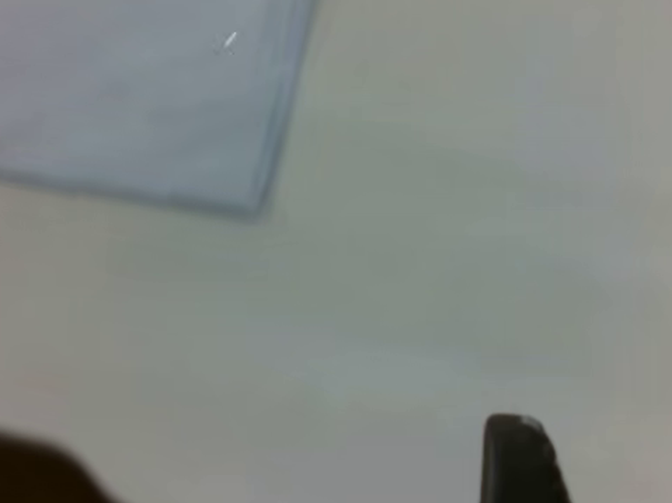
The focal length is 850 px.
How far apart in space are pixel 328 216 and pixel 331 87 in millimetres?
92

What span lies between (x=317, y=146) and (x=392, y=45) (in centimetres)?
9.1

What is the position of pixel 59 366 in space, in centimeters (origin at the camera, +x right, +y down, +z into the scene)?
(-15.1, 6.3, 47.0)

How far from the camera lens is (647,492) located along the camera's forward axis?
0.445 m

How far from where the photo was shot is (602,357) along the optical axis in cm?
47.3

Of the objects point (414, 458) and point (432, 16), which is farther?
point (432, 16)

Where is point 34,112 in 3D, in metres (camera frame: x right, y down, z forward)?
(-0.188, -0.087, 0.536)

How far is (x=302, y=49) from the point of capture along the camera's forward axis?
557 mm

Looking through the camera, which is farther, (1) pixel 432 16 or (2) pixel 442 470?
(1) pixel 432 16

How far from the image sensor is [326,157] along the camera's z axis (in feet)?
1.720

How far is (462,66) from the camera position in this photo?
55.3cm

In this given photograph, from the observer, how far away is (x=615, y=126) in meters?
0.534

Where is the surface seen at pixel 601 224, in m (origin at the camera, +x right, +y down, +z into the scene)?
(0.157, -0.016, 0.506)

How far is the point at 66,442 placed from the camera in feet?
1.489

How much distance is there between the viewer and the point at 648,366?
47.2 centimetres

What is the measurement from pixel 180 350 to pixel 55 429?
2.98 inches

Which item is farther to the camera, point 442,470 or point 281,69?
point 281,69

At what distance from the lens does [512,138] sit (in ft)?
1.745

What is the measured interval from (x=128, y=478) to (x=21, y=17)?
1.028ft

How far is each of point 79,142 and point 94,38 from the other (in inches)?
3.09

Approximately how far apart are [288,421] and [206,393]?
4.7 cm
